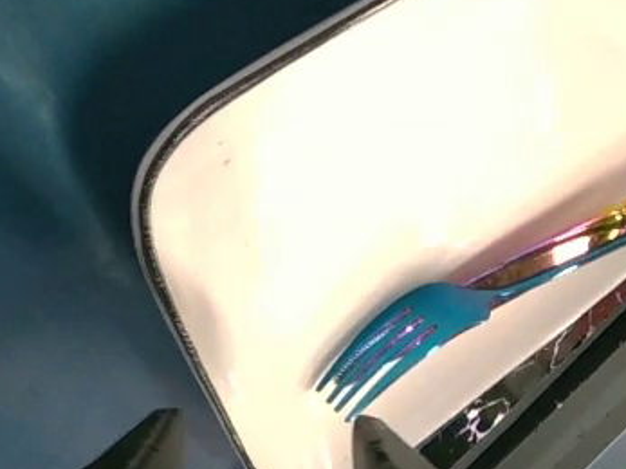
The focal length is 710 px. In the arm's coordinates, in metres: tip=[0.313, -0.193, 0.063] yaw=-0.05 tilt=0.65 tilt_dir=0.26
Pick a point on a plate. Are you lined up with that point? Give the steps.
Plate: at (545, 73)
Spot straight below the gripper: (215, 377)
Gap right in the image ≈ 0.123 m
Gap up in the image ≈ 0.043 m
Image right, in the arm's axes = (cos(yaw), sin(yaw)) = (cos(-0.05), sin(-0.05)) = (0.999, -0.050)
Image up, in the arm's axes = (-sin(yaw), cos(yaw)) = (0.050, 0.999)
Move = gap right × image right + gap up × image up = 0.123 × (0.999, -0.050) + 0.043 × (0.050, 0.999) = (0.125, 0.037) m
Goal = tip + move = (0.313, -0.193) + (0.125, 0.037) = (0.438, -0.156) m
Distance to move = √(0.125² + 0.037²) = 0.130 m
Lined up (within 0.02 m)? 0.130 ≥ 0.02, so no
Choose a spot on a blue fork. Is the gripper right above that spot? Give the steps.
Blue fork: at (432, 314)
Spot straight below the gripper: (215, 377)
Gap right in the image ≈ 0.082 m
Gap up in the image ≈ -0.022 m (measured parallel to the ground, though from here the point appears above the landing spot)
Image right, in the arm's axes = (cos(yaw), sin(yaw)) = (cos(-0.05), sin(-0.05)) = (0.999, -0.050)
Image up, in the arm's axes = (-sin(yaw), cos(yaw)) = (0.050, 0.999)
Move = gap right × image right + gap up × image up = 0.082 × (0.999, -0.050) + (-0.022) × (0.050, 0.999) = (0.081, -0.026) m
Goal = tip + move = (0.313, -0.193) + (0.081, -0.026) = (0.394, -0.219) m
Distance to move = √(0.081² + (-0.026)²) = 0.085 m
Lined up (within 0.02 m)? 0.085 ≥ 0.02, so no
